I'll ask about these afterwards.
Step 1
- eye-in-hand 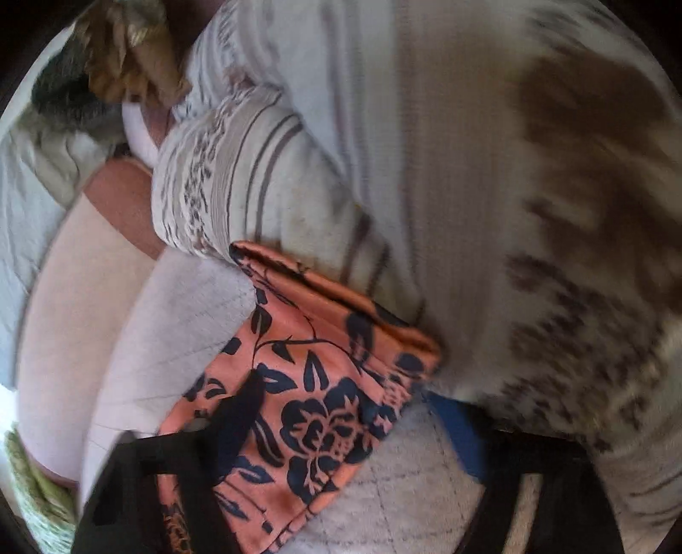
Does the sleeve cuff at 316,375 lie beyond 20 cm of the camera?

No

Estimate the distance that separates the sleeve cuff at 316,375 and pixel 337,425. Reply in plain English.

2.9 cm or so.

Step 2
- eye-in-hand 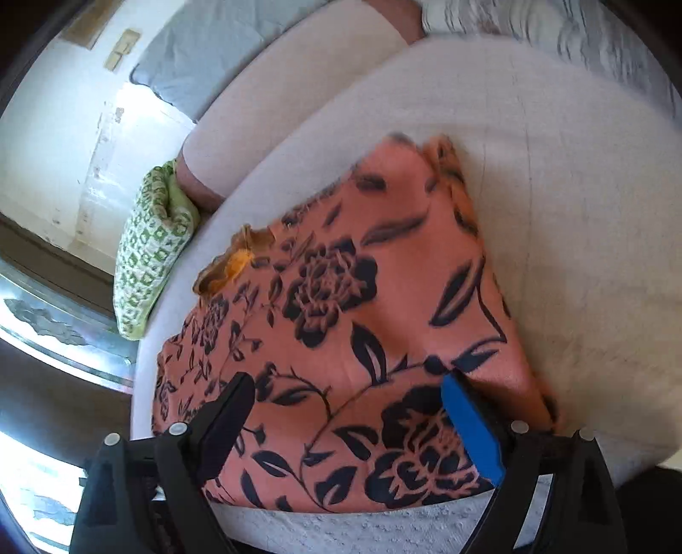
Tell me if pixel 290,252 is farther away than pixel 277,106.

No

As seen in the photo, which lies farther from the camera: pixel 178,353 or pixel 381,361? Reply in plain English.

It would be pixel 178,353.

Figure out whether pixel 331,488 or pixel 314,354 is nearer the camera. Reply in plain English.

It's pixel 331,488.

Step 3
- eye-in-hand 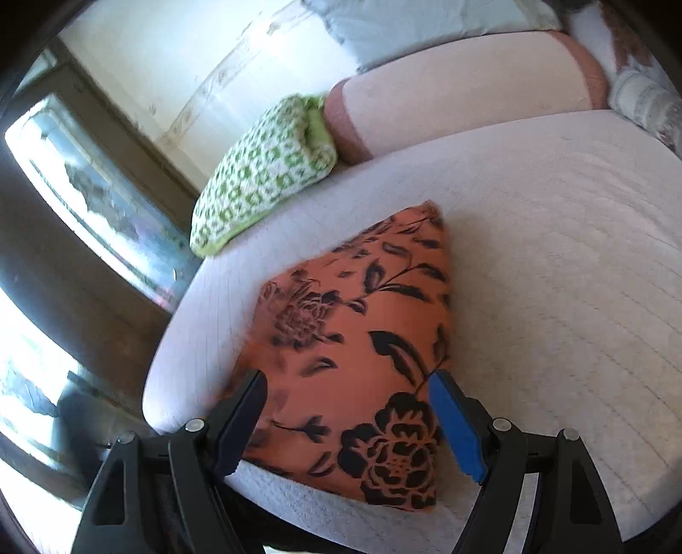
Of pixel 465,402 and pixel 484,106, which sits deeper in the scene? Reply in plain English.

It would be pixel 484,106.

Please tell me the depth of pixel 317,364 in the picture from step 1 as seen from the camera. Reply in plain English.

12.8 cm.

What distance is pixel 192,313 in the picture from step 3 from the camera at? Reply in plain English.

Somewhere near 58.5 cm.

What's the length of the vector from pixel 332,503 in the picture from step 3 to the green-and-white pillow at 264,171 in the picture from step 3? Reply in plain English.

About 62.6 cm apart.

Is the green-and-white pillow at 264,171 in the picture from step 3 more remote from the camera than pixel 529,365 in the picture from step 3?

Yes

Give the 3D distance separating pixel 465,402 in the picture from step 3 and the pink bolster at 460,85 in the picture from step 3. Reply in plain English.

61.9 cm

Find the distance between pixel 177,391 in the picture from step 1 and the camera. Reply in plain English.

18.8 cm from the camera.

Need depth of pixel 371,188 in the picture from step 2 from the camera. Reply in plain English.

The depth is 17.9 cm.

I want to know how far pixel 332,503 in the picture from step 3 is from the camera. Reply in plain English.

Its depth is about 18.6 cm.

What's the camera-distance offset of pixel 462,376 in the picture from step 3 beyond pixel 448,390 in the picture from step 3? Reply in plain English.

About 10.5 cm.

